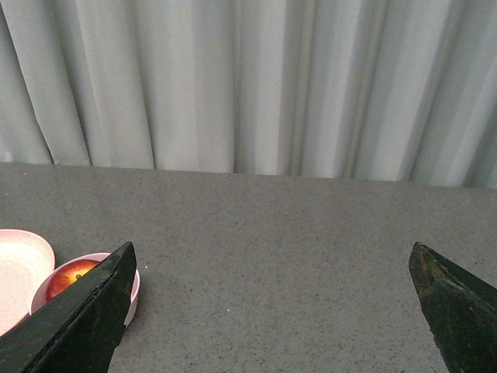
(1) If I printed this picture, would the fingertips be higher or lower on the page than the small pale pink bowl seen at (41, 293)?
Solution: In the picture, the fingertips appear higher than the small pale pink bowl seen at (41, 293).
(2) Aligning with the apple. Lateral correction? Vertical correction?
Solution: Move 22 cm to the left and 23 cm down.
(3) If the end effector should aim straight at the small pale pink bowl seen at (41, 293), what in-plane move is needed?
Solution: Adjust 24 cm to the left and 24 cm down.
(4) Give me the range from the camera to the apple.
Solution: About 39 cm.
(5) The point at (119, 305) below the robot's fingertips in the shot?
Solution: Yes.
